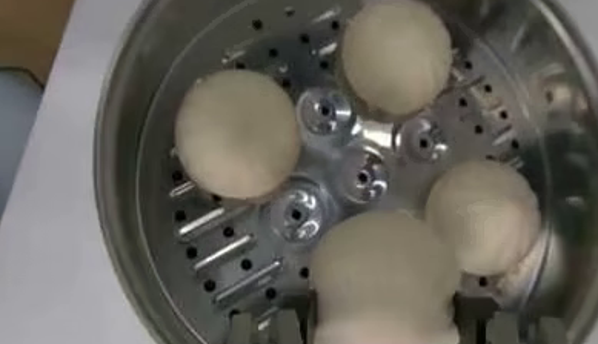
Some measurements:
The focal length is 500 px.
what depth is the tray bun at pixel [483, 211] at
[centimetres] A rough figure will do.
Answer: about 29 centimetres
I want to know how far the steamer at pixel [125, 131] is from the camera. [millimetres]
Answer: about 272 millimetres
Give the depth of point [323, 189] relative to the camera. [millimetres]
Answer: about 324 millimetres
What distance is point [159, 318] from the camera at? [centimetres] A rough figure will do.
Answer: about 24 centimetres
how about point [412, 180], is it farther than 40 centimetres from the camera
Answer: no
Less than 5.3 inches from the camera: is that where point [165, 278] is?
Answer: no
